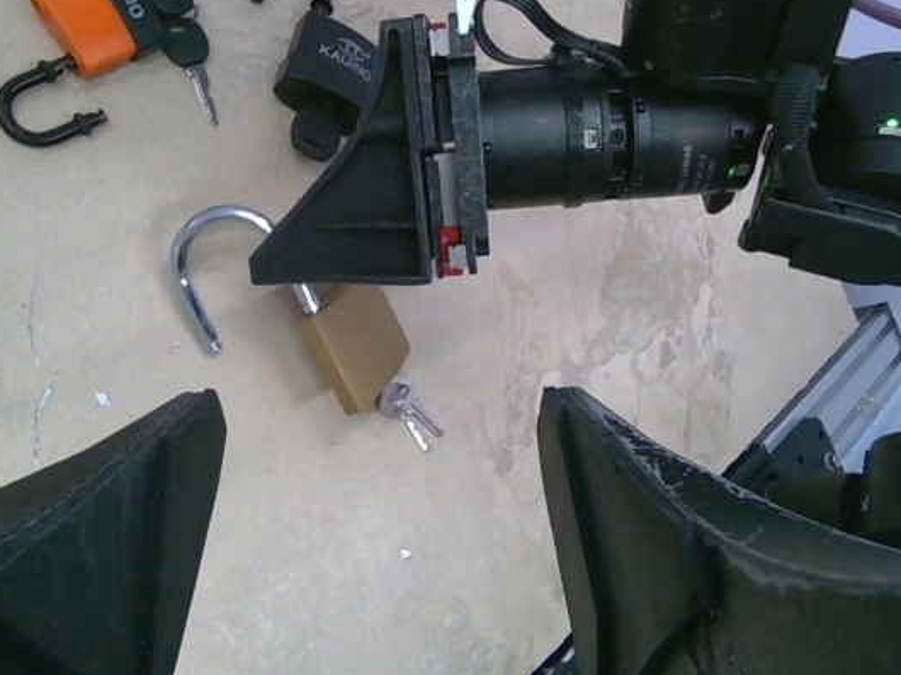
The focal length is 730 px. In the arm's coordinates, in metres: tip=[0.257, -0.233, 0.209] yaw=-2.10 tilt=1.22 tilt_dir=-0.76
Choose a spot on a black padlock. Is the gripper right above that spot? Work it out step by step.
Black padlock: pixel (328, 62)
Spot straight below the gripper: (145, 466)
Offset right in the picture ~ 0.060 m
Offset up in the picture ~ 0.203 m
Picture right, in the arm's axes = (cos(yaw), sin(yaw)) = (cos(-2.10), sin(-2.10)) = (-0.505, -0.863)
Picture up, in the arm's axes = (-sin(yaw), cos(yaw)) = (0.863, -0.505)
Move = offset right * picture right + offset up * picture up = 0.060 * (-0.505, -0.863) + 0.203 * (0.863, -0.505) = (0.145, -0.154) m
New position = tip + move = (0.257, -0.233) + (0.145, -0.154) = (0.402, -0.387) m
Length of the move = sqrt(0.145**2 + (-0.154)**2) = 0.212 m
Lined up (within 0.02 m)? 0.212 >= 0.02, so no
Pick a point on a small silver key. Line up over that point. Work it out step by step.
Small silver key: pixel (410, 410)
Spot straight below the gripper: (145, 466)
Offset right in the picture ~ 0.132 m
Offset up in the picture ~ 0.034 m
Picture right, in the arm's axes = (cos(yaw), sin(yaw)) = (cos(-2.10), sin(-2.10)) = (-0.505, -0.863)
Picture up, in the arm's axes = (-sin(yaw), cos(yaw)) = (0.863, -0.505)
Move = offset right * picture right + offset up * picture up = 0.132 * (-0.505, -0.863) + 0.034 * (0.863, -0.505) = (-0.037, -0.131) m
New position = tip + move = (0.257, -0.233) + (-0.037, -0.131) = (0.220, -0.364) m
Length of the move = sqrt((-0.037)**2 + (-0.131)**2) = 0.136 m
Already lined up (within 0.02 m)? 0.136 >= 0.02, so no
